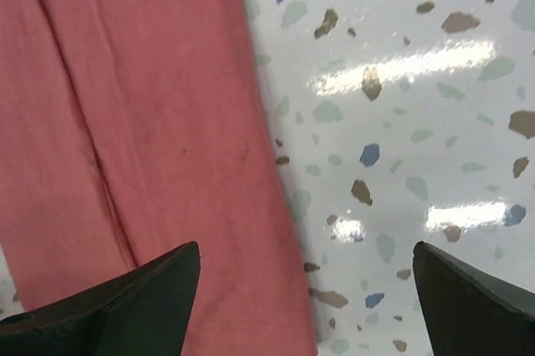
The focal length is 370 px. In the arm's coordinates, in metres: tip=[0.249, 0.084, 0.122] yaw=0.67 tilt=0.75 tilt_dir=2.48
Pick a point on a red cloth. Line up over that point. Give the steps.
Red cloth: at (137, 154)
Spot straight below the gripper: (341, 208)
Offset right in the picture ≈ -0.155 m
Offset up in the picture ≈ 0.036 m
Picture right, in the arm's axes = (cos(yaw), sin(yaw)) = (cos(0.67), sin(0.67)) = (0.784, 0.621)
Picture up, in the arm's axes = (-sin(yaw), cos(yaw)) = (-0.621, 0.784)
Move = offset right × picture right + offset up × picture up = -0.155 × (0.784, 0.621) + 0.036 × (-0.621, 0.784) = (-0.144, -0.068) m
Goal = tip + move = (0.249, 0.084) + (-0.144, -0.068) = (0.105, 0.016) m
Distance to move = √((-0.144)² + (-0.068)²) = 0.159 m
Lined up before moving (within 0.02 m)? 0.159 ≥ 0.02, so no
